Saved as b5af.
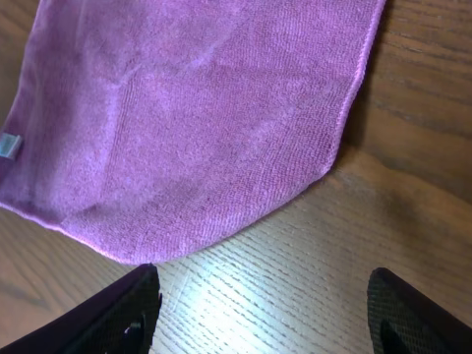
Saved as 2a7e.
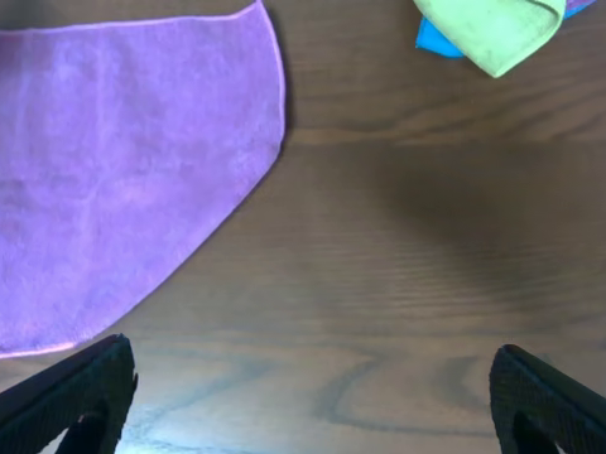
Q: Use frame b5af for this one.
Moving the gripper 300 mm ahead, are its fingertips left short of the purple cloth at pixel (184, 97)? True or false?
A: false
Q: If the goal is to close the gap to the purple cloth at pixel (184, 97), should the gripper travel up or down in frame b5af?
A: up
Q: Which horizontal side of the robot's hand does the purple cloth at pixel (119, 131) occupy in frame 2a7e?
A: left
